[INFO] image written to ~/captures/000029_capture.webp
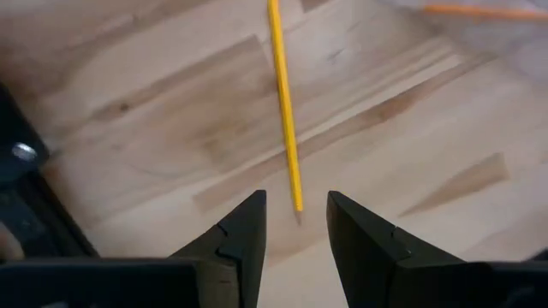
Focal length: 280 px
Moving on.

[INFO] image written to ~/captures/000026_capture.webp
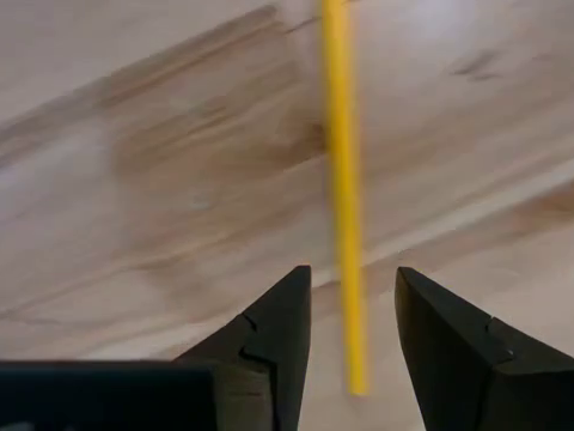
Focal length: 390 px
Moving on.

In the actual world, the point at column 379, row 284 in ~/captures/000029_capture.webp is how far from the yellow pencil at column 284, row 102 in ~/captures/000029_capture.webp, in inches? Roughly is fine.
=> 6
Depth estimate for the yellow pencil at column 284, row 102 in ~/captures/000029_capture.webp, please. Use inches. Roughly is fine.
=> 8
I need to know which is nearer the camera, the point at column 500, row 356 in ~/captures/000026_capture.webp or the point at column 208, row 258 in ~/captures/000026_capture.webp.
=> point at column 500, row 356 in ~/captures/000026_capture.webp
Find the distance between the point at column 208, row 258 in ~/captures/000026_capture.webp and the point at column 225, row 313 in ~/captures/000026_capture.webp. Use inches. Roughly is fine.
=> 1
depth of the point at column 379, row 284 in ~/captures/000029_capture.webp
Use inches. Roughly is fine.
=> 3
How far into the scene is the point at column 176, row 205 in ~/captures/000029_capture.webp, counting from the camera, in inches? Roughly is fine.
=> 9
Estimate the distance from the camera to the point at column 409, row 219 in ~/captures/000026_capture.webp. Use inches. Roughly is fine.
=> 5
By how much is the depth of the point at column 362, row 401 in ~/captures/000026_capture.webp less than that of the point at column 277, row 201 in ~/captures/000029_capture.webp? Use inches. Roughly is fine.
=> 3
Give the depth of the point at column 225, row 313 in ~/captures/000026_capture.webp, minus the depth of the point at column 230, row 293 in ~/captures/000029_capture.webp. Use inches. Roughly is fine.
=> 4
